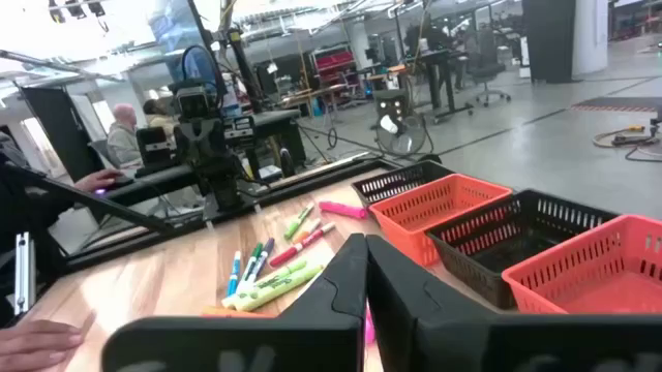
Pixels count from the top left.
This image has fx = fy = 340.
Ignoring left-right and up-down, how far ahead of the fingers along the approach axis is the orange bin located at column 426, row 206?
That'd be 14 inches.

Does the end effector need a leftward or rightward shift to align with the orange bin located at column 426, row 206?
Right, judging by the image.

